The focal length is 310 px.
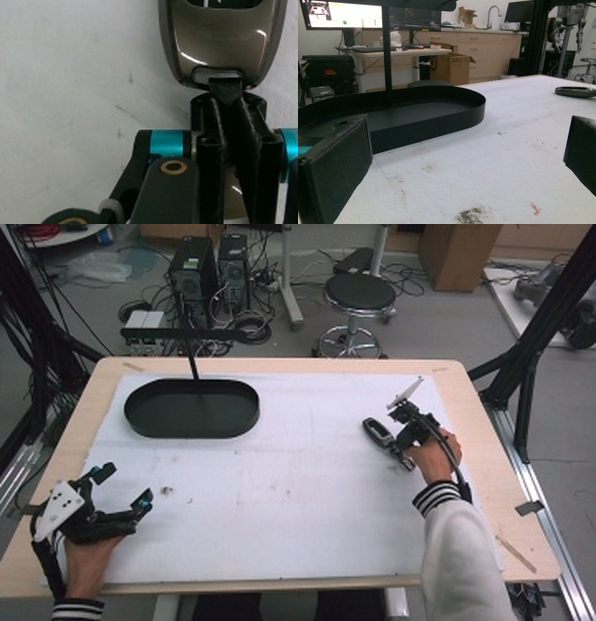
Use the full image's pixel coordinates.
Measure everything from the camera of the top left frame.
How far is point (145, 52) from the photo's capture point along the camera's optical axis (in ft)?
0.365

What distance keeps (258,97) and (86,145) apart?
66 mm

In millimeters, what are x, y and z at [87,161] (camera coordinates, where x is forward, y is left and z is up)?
(119, 22, -18)

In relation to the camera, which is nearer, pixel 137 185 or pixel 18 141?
pixel 137 185

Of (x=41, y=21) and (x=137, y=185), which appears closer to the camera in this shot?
(x=137, y=185)

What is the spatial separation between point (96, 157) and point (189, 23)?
63 millimetres

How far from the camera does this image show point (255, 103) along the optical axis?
8.1 centimetres

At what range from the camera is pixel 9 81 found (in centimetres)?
12.1

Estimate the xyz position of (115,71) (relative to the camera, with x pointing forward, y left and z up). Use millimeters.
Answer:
(114, 12, 15)

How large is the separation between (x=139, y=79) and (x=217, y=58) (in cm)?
3.9

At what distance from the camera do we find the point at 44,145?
4.77 inches

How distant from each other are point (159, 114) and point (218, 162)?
0.148 ft

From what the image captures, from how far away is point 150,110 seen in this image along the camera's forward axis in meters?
0.113

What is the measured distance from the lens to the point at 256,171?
2.71 inches

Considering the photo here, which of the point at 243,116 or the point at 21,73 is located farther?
the point at 21,73

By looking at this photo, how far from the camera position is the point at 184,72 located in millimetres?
83

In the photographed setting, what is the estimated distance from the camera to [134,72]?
11.3 centimetres

